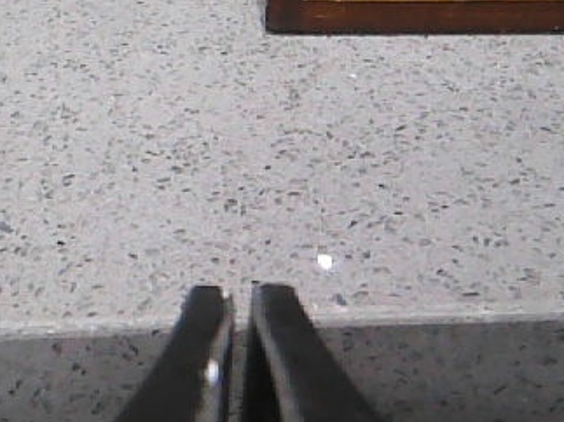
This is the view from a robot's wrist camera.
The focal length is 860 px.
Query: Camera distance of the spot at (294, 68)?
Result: The depth is 269 mm.
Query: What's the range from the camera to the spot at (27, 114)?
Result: That's 244 mm.
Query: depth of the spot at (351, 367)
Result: About 200 mm.
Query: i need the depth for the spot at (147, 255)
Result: 205 mm from the camera.
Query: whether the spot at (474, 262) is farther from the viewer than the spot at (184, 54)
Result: no
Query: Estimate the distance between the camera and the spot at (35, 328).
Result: Approximately 187 mm.
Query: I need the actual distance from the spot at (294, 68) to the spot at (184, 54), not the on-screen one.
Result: Estimated: 36 mm.
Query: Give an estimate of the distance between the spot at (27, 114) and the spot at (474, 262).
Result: Close to 130 mm.
